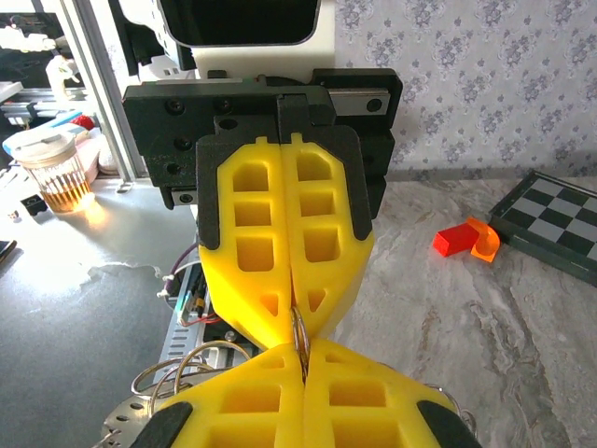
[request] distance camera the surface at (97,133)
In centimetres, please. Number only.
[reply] 87
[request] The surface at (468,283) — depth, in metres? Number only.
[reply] 0.52
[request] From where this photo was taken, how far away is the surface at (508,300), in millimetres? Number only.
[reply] 491
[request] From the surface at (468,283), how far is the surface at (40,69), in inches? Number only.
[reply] 49
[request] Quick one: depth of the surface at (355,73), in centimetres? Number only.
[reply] 14
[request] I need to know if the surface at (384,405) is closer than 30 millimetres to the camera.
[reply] no
